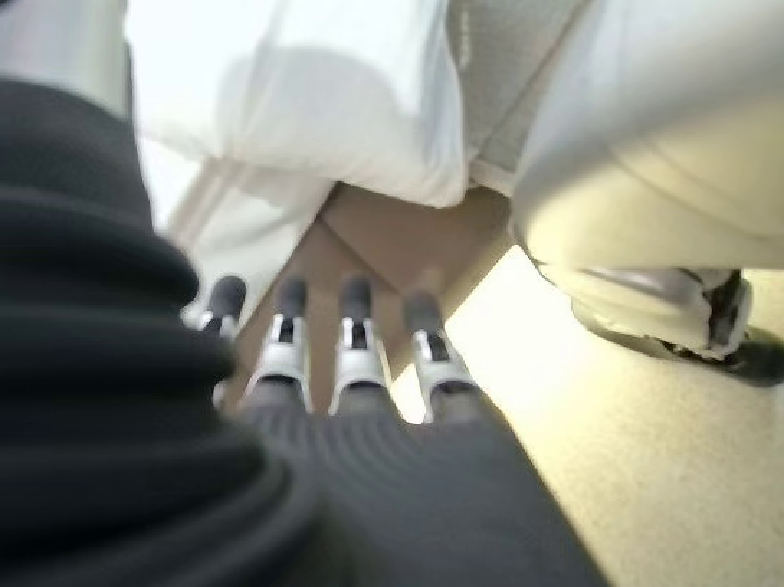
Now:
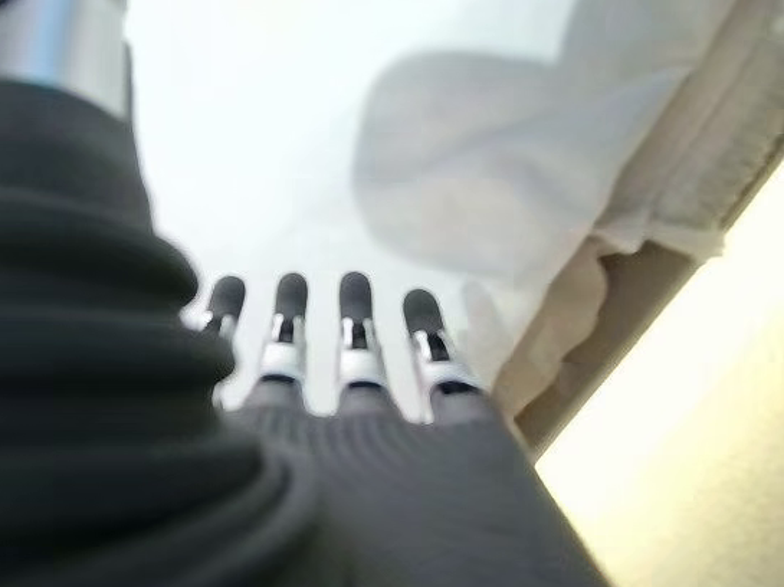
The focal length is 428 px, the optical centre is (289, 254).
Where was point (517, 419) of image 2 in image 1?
hidden
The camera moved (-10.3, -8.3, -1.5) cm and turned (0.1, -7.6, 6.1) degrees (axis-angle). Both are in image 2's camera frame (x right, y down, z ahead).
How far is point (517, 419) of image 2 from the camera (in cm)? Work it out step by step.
Same point in image 1: hidden, so can't triangulate
Estimated depth: about 46.4 cm
